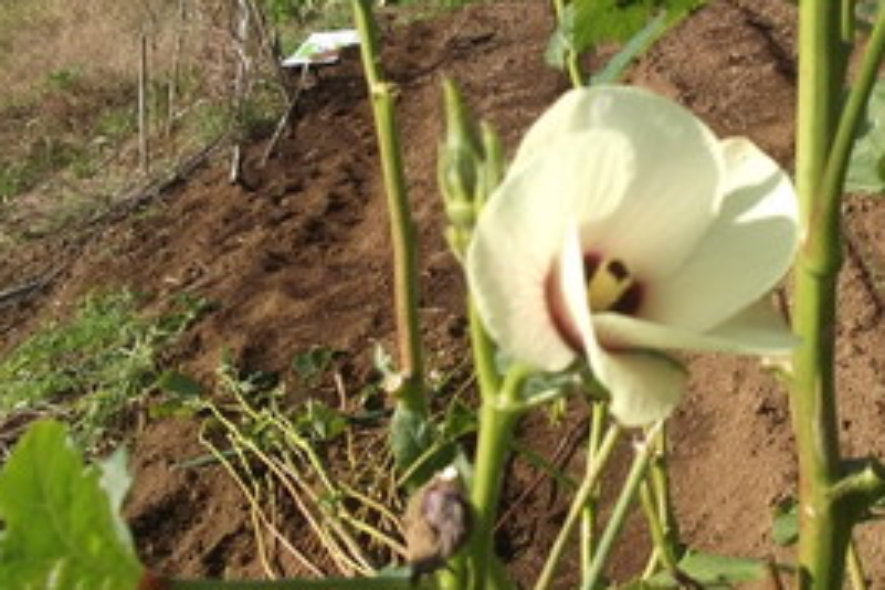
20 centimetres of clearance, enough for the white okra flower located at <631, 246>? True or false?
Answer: True.
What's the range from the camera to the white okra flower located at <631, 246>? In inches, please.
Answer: Seen from the camera, the white okra flower located at <631, 246> lies at a depth of 19.6 inches.
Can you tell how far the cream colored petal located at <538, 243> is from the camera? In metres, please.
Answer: The cream colored petal located at <538, 243> sits 0.481 metres from the camera.
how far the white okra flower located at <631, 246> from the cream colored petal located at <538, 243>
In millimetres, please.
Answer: From the white okra flower located at <631, 246> to the cream colored petal located at <538, 243> it is 28 millimetres.
